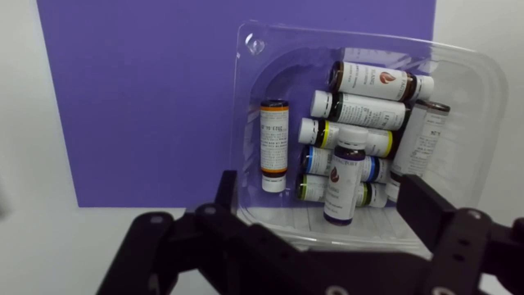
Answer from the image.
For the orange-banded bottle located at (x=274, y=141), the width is 2.3 centimetres.
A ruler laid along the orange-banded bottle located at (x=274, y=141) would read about 8.2 centimetres.
